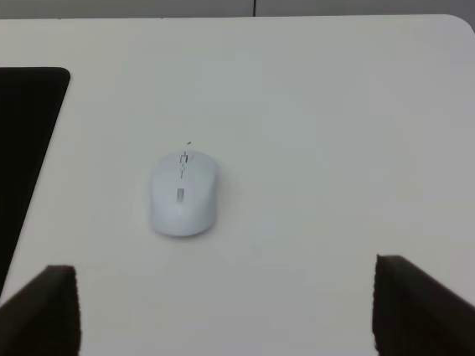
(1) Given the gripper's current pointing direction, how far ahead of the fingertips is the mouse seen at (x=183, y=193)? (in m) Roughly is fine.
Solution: About 0.28m.
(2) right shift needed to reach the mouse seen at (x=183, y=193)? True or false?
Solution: False.
